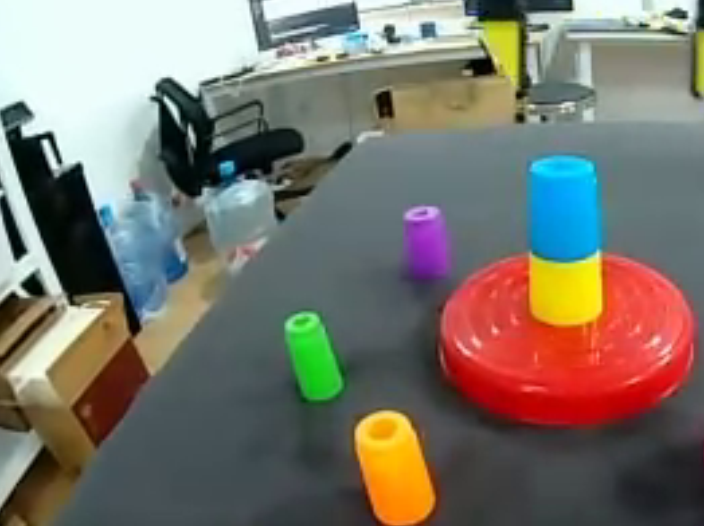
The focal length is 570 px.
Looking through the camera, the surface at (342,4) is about 2.41 metres away.
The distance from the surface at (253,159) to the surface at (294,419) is 2.33 metres.
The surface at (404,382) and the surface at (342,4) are 2.39 metres apart.
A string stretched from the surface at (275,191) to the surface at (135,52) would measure 1.02 metres.
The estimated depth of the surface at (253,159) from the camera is 2.58 metres.
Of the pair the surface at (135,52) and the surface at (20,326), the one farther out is the surface at (135,52).
